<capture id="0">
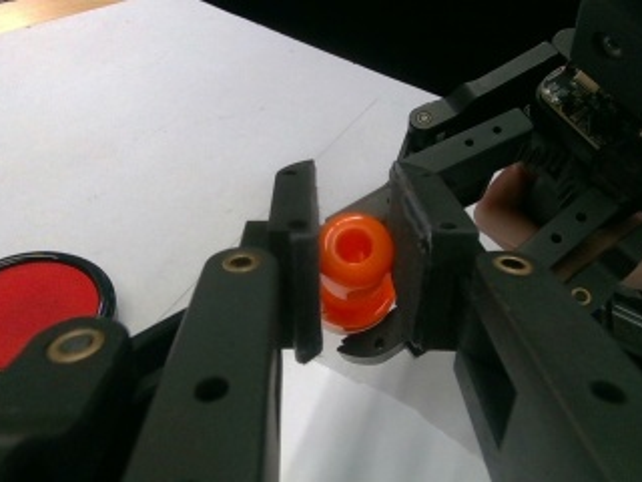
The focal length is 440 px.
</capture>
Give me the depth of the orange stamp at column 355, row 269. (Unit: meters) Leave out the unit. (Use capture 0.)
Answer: 0.102
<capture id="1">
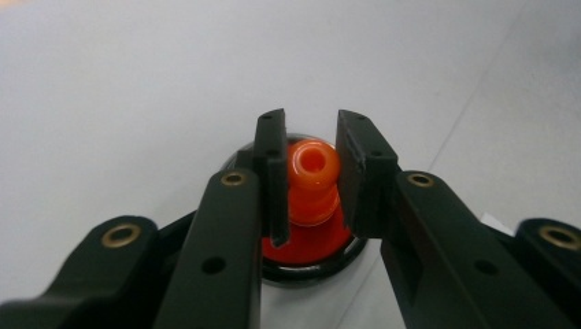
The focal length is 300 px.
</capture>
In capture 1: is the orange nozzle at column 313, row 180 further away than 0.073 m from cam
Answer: Yes.
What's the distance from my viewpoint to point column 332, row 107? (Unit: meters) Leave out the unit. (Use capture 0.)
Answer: 0.396
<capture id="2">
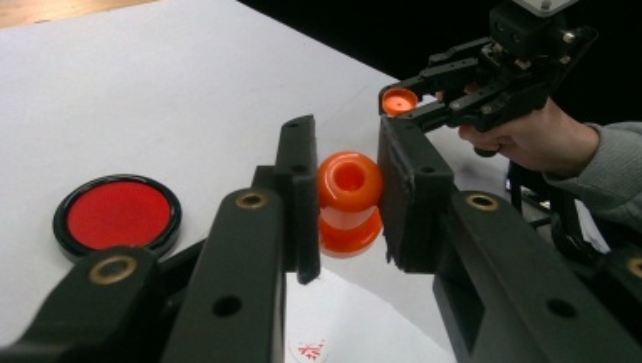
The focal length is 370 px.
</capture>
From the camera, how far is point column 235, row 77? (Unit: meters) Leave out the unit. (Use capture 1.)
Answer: 0.184
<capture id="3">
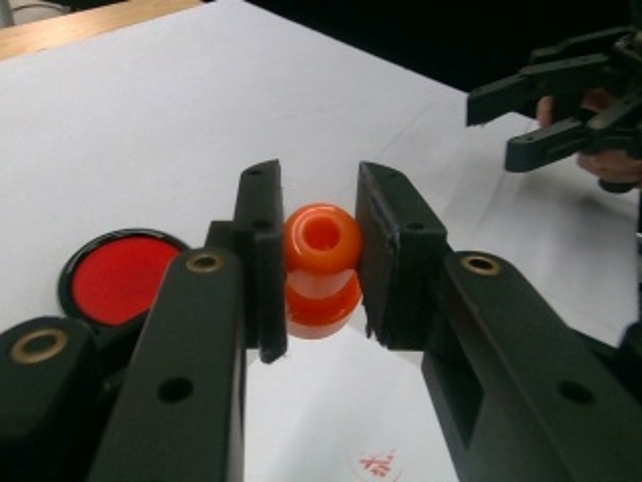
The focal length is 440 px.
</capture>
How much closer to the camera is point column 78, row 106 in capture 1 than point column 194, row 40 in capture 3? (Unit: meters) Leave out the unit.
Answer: 0.271
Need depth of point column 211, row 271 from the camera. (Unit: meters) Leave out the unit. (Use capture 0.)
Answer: 0.073
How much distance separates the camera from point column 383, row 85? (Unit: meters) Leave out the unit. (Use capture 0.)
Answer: 0.453
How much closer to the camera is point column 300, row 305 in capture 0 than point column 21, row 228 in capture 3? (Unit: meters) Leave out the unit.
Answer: 0.140
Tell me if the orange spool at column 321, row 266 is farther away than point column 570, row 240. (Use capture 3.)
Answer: No.
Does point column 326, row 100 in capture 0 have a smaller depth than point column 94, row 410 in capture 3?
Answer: No.
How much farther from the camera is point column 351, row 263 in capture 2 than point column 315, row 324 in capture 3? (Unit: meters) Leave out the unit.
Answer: 0.150
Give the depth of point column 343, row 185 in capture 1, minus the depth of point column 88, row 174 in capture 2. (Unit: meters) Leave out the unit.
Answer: -0.156
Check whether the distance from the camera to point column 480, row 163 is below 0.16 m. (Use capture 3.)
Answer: No.
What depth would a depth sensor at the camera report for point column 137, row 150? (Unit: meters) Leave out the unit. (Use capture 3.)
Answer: 0.295
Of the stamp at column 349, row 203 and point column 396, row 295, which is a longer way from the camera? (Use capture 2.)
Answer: point column 396, row 295
